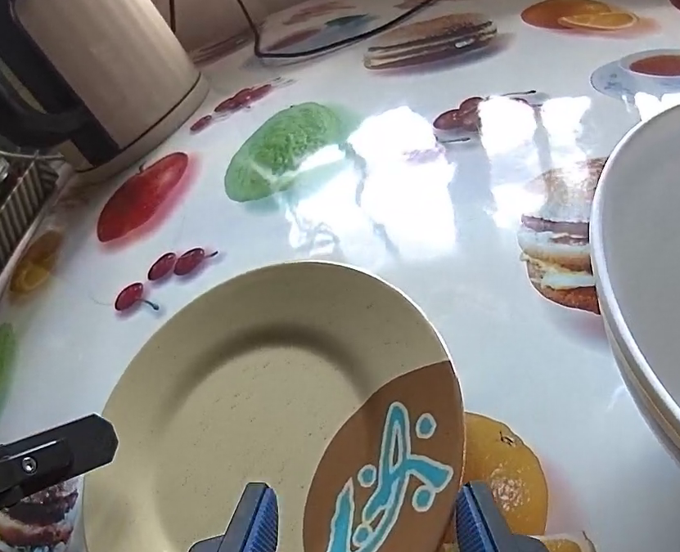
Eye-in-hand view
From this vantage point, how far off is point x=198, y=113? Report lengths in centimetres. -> About 39.6 centimetres from the camera.
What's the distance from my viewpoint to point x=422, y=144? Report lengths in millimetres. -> Roughly 242 millimetres from the viewpoint.
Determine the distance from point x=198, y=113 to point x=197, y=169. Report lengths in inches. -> About 4.0 inches, straight-line.
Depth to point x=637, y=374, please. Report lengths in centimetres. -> 6.9 centimetres.
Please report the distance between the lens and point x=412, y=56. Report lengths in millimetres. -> I'd say 312 millimetres.
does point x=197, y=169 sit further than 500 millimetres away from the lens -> no
